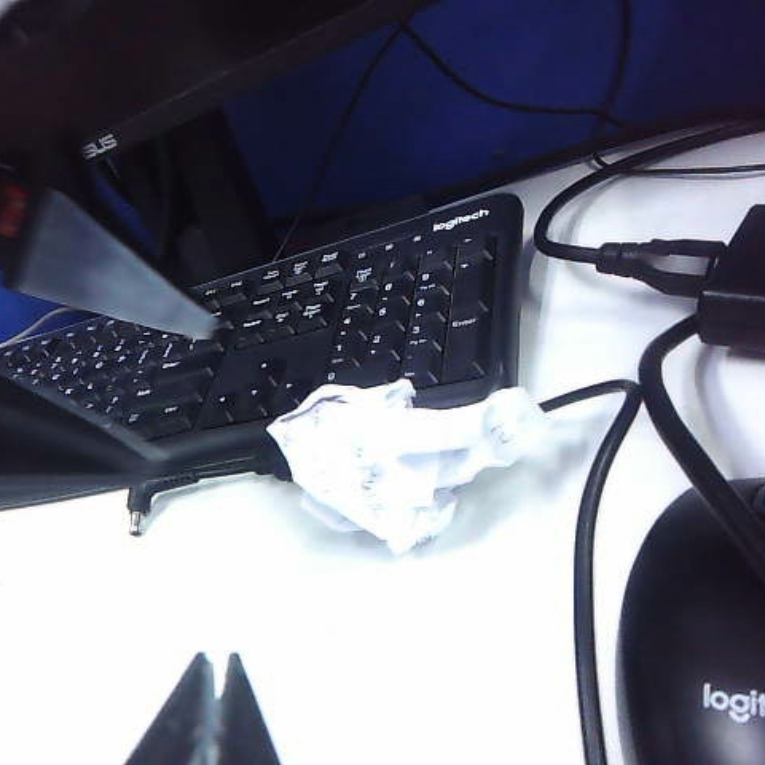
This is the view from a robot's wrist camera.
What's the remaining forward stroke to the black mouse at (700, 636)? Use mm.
40
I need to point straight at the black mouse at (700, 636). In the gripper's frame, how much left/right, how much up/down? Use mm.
94 right, 42 down
